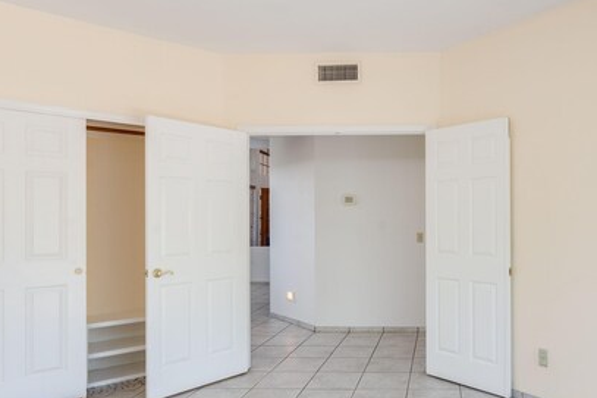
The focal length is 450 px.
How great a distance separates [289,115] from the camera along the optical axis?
4.00 metres

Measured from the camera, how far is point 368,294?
5323 mm

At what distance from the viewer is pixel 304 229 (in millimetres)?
5598

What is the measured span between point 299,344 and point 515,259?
254cm

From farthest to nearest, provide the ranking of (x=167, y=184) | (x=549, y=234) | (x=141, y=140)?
(x=141, y=140), (x=167, y=184), (x=549, y=234)

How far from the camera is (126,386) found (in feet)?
12.1

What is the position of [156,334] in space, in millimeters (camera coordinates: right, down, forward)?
(-1030, 996, 3381)

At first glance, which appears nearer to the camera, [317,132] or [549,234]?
[549,234]

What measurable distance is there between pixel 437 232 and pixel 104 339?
292cm

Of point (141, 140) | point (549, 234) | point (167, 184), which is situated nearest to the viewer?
point (549, 234)

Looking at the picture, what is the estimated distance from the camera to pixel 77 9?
3.40 meters

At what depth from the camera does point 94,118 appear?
357 cm

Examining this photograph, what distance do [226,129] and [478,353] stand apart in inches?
106

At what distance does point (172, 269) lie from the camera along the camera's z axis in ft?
11.5

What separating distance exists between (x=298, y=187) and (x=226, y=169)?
198cm

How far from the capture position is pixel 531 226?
10.2ft

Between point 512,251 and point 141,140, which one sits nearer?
point 512,251

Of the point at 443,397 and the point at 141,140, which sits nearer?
the point at 443,397

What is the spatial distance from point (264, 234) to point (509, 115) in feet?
23.1

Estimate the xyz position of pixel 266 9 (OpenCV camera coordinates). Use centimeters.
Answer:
(-21, -129, 326)

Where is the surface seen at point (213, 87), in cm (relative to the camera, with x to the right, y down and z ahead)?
(-72, -96, 411)

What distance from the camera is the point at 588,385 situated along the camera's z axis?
8.80 feet

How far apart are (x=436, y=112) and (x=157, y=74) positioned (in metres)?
2.32
